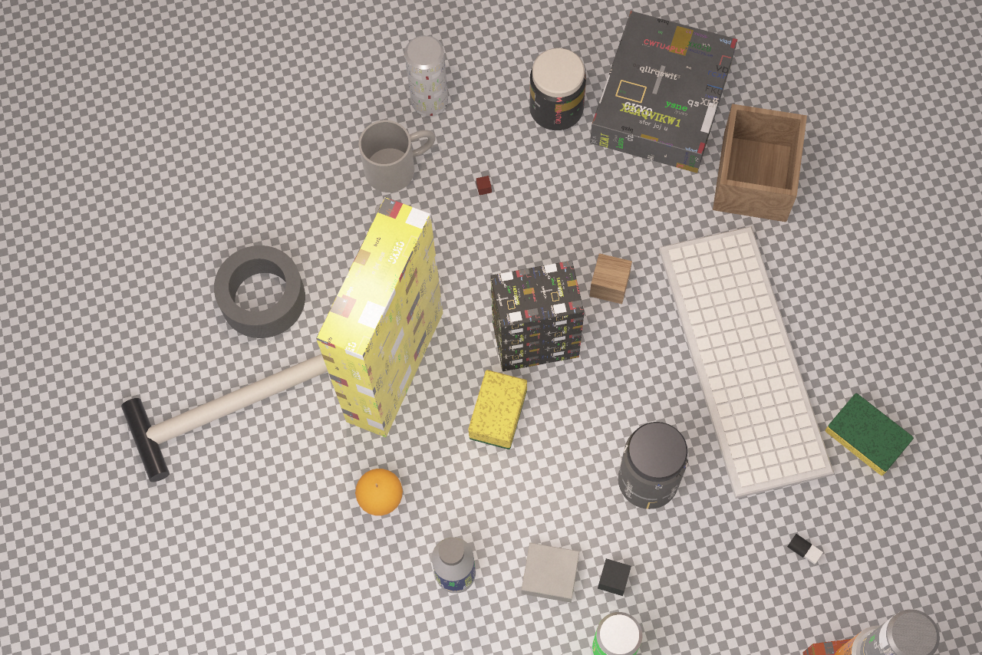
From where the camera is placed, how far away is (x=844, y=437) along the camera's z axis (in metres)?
1.86

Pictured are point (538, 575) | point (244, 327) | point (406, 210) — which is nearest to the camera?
point (406, 210)

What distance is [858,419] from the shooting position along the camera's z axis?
1.87 metres

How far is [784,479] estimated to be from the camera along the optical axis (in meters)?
1.86

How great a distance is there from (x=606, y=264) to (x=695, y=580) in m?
0.43

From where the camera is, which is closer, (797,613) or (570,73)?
(797,613)

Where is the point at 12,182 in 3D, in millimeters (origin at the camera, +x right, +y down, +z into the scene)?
(-671, -203, 2047)

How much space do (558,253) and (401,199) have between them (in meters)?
0.23

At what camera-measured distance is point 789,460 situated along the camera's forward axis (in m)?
1.86

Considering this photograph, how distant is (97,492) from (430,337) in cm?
47.4

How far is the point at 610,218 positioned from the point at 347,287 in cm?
50.1

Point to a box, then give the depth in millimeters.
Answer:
(383,317), 1639 millimeters

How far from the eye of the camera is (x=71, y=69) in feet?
6.93

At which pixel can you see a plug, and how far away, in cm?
[805, 549], 182.5 cm

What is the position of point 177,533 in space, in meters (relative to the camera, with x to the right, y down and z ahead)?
(-0.399, 0.263, 1.861)

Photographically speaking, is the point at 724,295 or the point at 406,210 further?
the point at 724,295

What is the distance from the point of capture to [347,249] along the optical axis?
2.00 meters

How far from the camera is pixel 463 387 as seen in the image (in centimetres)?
192.5

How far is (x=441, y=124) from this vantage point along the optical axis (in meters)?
2.07
